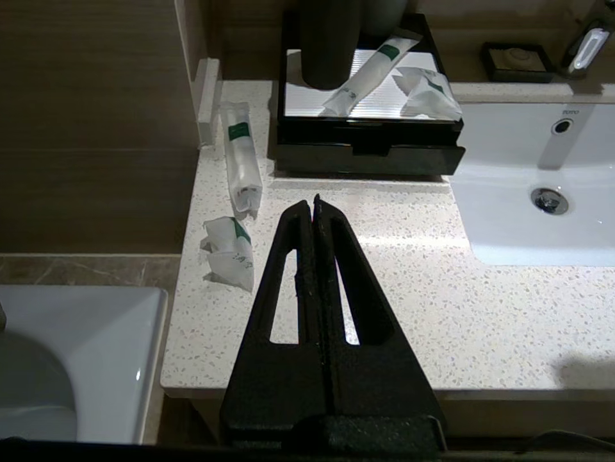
Operator: What's the end-to-end length of the small sachet, in cm?
Robot: approx. 6.8 cm
Operator: Is the small sachet's width under 10 cm? Answer yes or no.
Robot: yes
Operator: Can you tell me which is farther away, the box or the small sachet?
Robot: the box
Operator: Checking: how far is the tub from the box, in cm?
Robot: approx. 65.6 cm
Operator: Guess how far the tub is from the lens. Give it in cm.
Robot: approx. 70.9 cm
